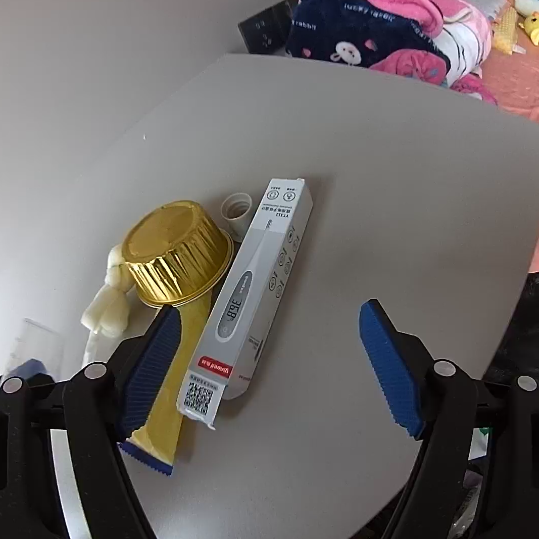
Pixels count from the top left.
Operator: In the picture, is moving to the foil cup from the centre a move towards or away from the left edge?
a: away from
b: towards
Robot: b
Operator: Say the foil cup is blown rightward. Does it drift toward the edge or the middle of the image?
a: the edge
b: the middle
Robot: b
